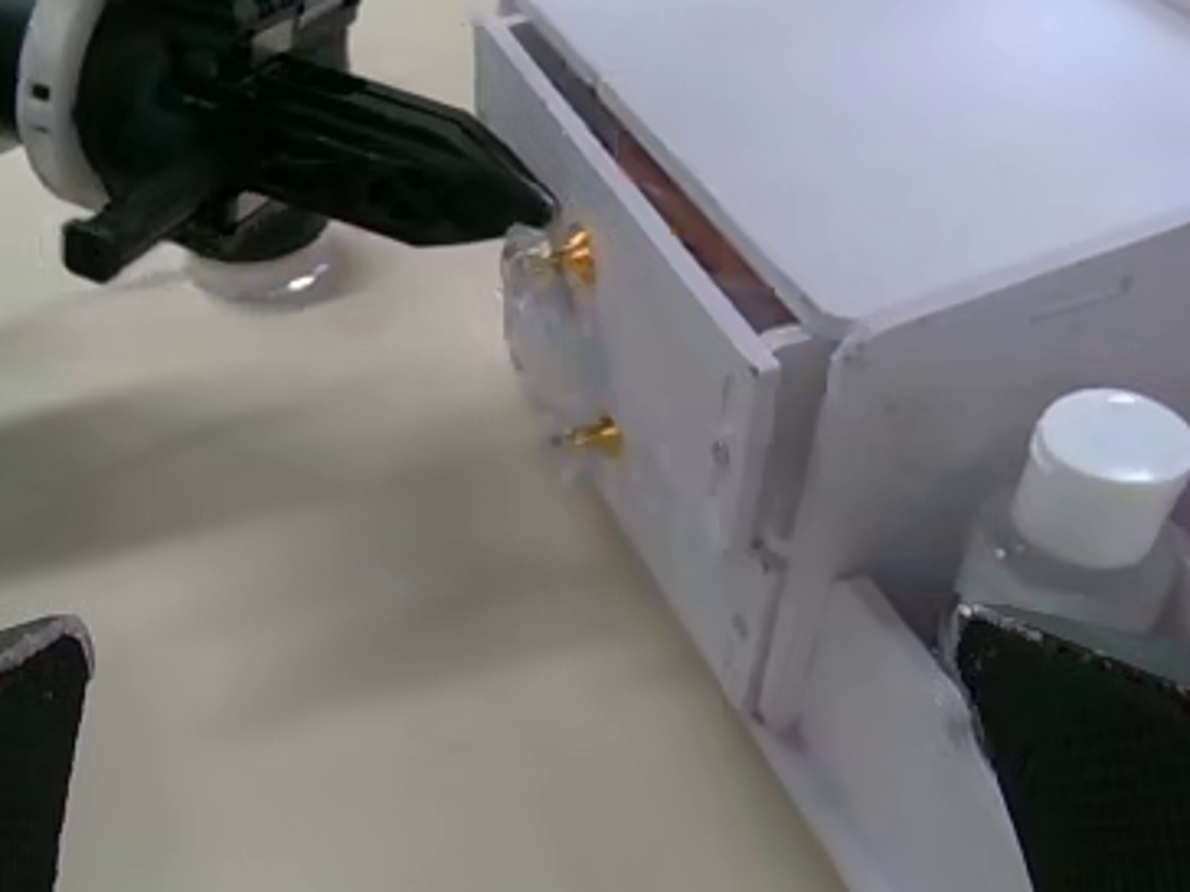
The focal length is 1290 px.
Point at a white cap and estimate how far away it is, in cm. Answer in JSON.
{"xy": [1109, 465], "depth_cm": 19.4}
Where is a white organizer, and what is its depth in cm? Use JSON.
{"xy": [1008, 181], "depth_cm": 23.8}
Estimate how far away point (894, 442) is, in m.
0.228
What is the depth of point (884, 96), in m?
0.264
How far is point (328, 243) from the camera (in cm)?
44.1
